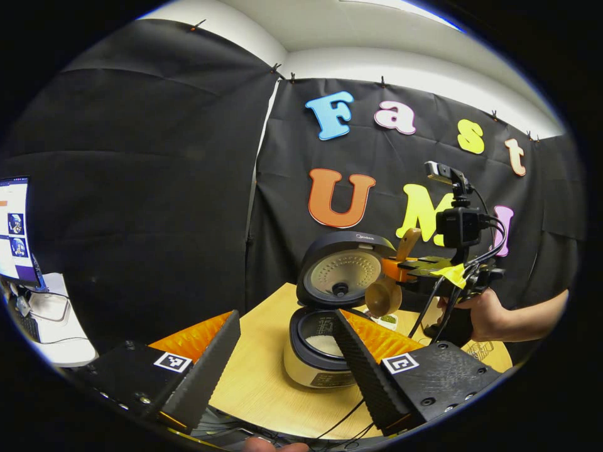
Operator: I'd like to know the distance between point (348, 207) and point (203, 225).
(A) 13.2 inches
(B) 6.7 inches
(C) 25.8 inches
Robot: C
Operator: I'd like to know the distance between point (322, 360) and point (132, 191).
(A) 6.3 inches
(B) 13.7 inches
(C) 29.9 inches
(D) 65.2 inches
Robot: C
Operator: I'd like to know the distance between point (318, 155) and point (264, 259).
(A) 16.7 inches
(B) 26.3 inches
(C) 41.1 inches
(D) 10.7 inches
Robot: B
